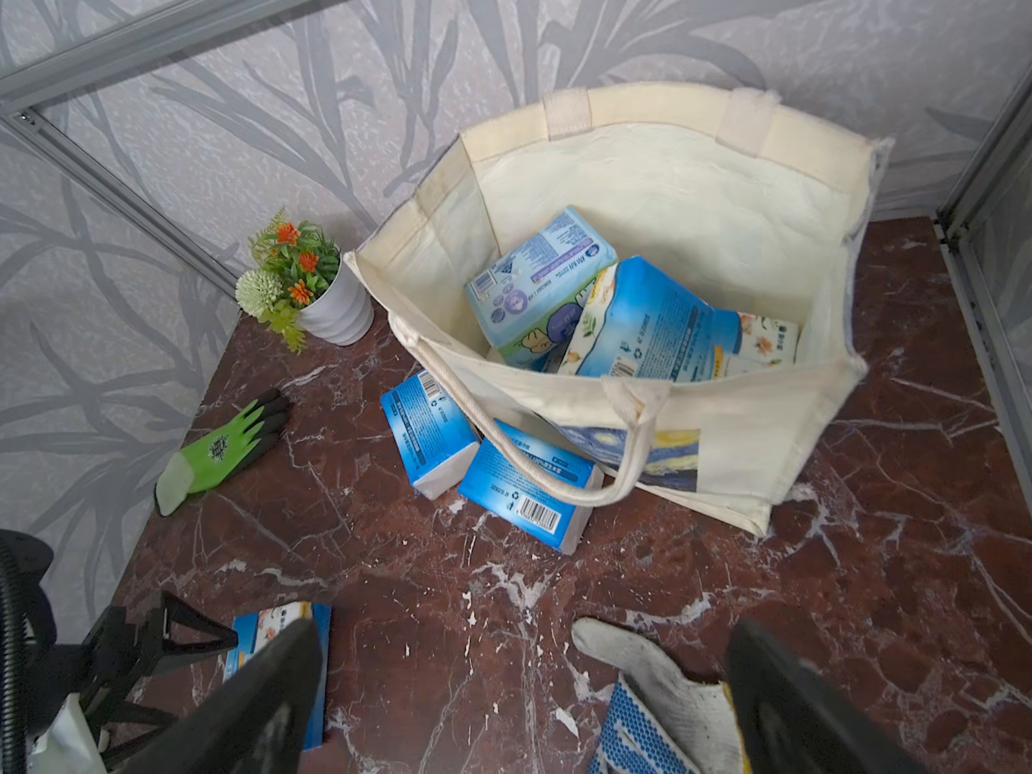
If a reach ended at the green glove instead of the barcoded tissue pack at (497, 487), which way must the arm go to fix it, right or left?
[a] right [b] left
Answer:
[a]
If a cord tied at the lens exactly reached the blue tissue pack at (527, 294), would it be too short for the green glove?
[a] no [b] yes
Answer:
[b]
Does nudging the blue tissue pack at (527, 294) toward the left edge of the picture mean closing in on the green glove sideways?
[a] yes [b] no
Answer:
[a]
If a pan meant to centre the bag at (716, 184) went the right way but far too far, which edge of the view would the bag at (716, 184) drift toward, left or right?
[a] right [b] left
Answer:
[b]
